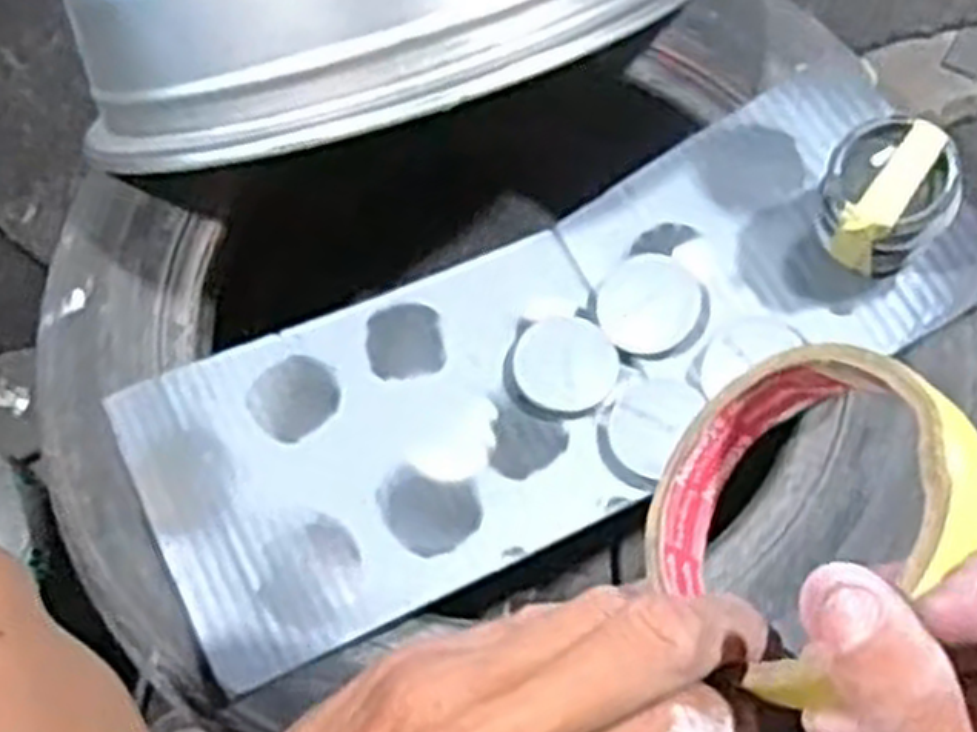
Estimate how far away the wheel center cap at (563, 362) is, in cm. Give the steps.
Edges: (506, 367), (620, 367)
Actual size ≈ 6.5 cm
Size in the image = 620 - 506 = 114 px
Focal length ≈ 1230 px
Distance = focal length · actual size / size in the image = 1230 · 6.5 / 114 = 70.1 cm
